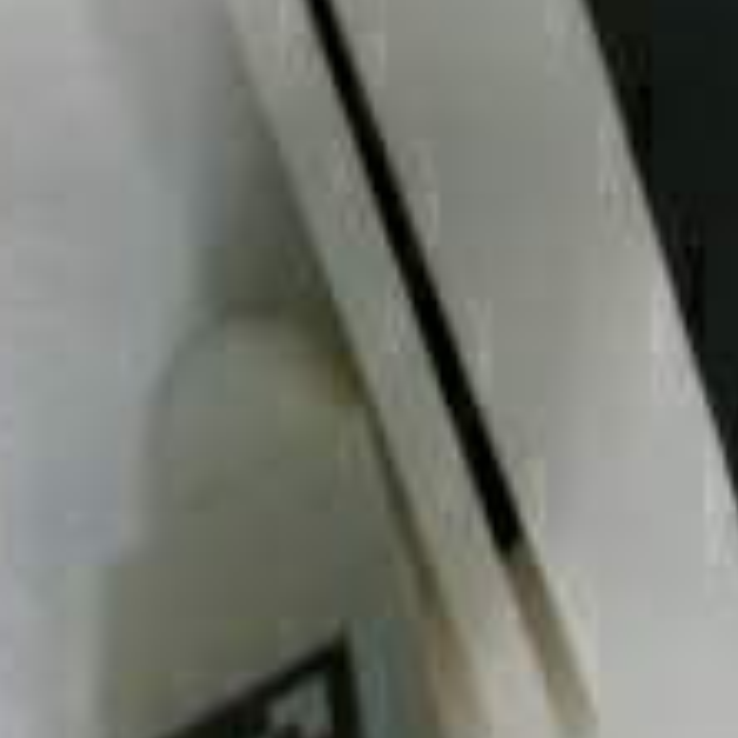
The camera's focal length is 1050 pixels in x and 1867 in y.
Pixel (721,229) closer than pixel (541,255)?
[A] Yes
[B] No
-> [B] No
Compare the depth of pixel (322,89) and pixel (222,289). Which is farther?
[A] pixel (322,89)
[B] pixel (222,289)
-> [B] pixel (222,289)
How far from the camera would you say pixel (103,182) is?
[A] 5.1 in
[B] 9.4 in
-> [A] 5.1 in
